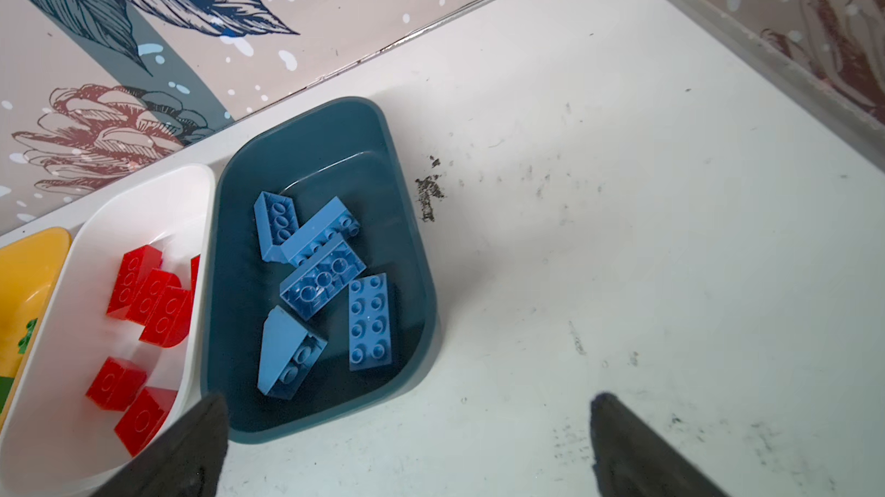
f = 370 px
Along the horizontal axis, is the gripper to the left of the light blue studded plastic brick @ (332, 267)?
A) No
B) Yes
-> A
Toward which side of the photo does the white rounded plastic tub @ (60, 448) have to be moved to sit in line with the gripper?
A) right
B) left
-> A
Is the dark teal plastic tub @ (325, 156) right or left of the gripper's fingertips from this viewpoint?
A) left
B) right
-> A
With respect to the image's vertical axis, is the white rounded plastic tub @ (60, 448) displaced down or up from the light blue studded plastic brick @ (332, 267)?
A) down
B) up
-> A
